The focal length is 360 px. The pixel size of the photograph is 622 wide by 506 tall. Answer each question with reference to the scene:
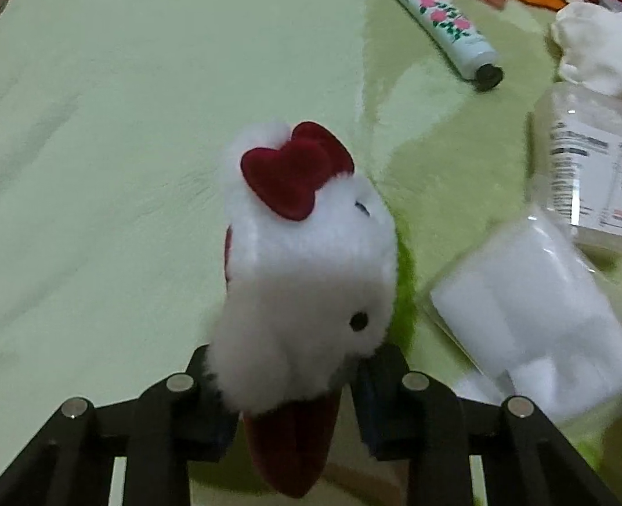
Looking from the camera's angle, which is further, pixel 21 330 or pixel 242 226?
pixel 21 330

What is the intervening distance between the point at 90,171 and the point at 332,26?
15.2cm

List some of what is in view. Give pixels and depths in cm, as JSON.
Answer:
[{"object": "white plush", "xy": [301, 264], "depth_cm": 8.1}, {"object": "green blanket", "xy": [105, 124], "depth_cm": 16.7}, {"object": "tube", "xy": [435, 20], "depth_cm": 14.3}, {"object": "bottle", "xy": [592, 172], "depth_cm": 9.8}]

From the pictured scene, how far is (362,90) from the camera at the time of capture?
0.15 m

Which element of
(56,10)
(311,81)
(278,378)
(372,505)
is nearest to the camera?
(278,378)

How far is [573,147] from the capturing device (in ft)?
0.33

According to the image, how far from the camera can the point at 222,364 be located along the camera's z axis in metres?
0.08

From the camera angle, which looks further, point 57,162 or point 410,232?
point 57,162

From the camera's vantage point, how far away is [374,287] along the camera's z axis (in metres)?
0.09

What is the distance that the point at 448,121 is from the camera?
5.84 inches

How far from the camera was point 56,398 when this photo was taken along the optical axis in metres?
0.15

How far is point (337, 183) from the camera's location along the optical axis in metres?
0.09

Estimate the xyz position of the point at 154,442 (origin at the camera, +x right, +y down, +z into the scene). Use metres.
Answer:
(-0.030, 0.038, 0.059)

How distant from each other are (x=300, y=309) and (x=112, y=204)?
0.13 m

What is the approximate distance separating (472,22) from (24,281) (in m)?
0.30

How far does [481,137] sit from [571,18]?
9.5 centimetres

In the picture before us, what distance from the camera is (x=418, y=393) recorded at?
0.08 meters

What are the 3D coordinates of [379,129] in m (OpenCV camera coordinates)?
(0.031, -0.054, 0.151)
